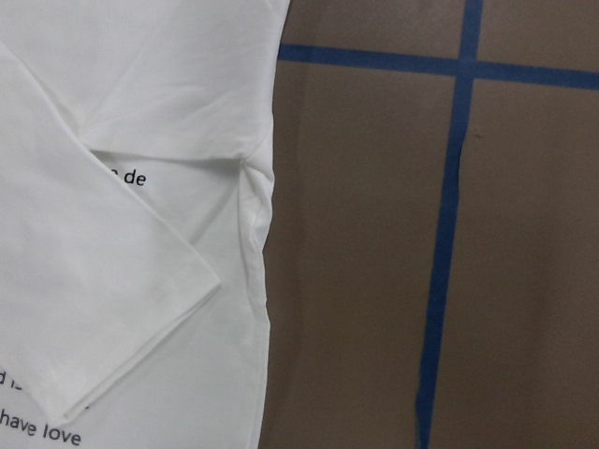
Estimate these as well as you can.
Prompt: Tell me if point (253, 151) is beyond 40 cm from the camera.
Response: No

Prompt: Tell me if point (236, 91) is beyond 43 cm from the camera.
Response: No

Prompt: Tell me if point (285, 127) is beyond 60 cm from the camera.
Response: No

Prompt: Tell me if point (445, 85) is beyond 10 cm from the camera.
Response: Yes

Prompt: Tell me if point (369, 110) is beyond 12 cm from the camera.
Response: Yes

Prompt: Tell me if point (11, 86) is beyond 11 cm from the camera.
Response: Yes

